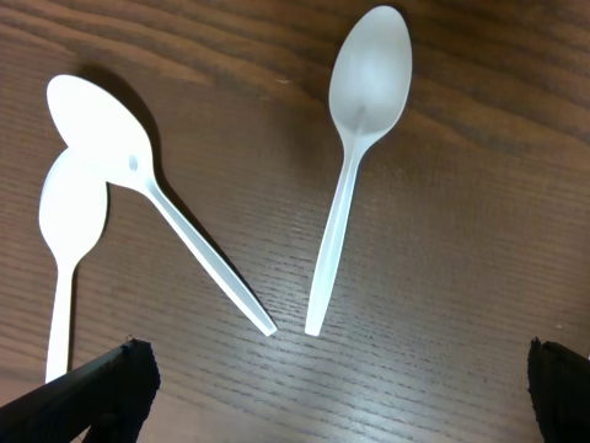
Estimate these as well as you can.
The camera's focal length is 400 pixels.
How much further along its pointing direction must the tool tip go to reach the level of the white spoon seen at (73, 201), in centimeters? About 12.7cm.
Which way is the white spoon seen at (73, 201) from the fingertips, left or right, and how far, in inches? From here, 5.6in to the left.
